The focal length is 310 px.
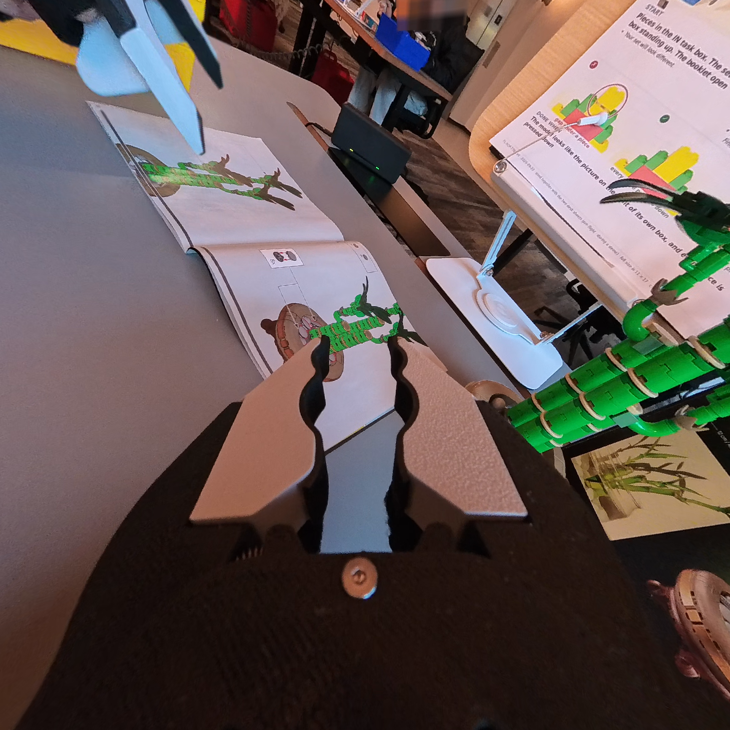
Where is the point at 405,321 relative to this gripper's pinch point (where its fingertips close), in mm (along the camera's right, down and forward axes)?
(45, -33, 174)

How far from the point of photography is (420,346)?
317 mm

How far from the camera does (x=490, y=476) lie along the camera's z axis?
2.80 inches

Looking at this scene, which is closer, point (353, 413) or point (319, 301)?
point (353, 413)

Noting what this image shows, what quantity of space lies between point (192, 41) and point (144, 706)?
1.339 ft

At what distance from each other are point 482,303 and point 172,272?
367 millimetres

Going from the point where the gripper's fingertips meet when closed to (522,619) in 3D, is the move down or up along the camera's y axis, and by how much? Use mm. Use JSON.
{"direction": "down", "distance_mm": 51}

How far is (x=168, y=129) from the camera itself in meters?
0.31

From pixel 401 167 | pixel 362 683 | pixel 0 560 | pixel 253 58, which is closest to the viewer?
pixel 362 683

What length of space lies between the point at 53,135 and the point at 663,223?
50.6 centimetres

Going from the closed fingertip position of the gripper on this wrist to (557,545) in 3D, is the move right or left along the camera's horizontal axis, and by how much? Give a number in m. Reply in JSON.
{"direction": "right", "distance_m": 0.038}

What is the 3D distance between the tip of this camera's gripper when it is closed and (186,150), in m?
0.31

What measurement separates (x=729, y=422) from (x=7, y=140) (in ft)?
1.71

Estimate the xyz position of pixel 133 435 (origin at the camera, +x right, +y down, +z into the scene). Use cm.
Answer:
(-11.8, 3.6, 15.6)

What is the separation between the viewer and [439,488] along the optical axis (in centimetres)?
6.8

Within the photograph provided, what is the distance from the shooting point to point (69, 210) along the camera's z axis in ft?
0.68

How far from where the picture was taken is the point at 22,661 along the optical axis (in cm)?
10.5

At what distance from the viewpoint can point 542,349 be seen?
452mm

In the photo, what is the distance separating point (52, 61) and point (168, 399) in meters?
0.37

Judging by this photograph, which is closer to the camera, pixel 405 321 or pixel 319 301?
pixel 319 301

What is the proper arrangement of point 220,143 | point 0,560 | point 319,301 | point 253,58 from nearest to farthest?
point 0,560
point 319,301
point 220,143
point 253,58

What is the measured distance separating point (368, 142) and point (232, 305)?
0.44 m

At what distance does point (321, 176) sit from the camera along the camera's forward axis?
426 millimetres

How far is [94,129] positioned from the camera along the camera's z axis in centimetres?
26.3

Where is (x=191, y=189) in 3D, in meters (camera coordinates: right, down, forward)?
(-0.158, -0.160, 0.279)

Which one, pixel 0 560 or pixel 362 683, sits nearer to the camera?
pixel 362 683

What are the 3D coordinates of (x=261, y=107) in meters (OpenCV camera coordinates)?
(-0.155, -0.385, 0.458)
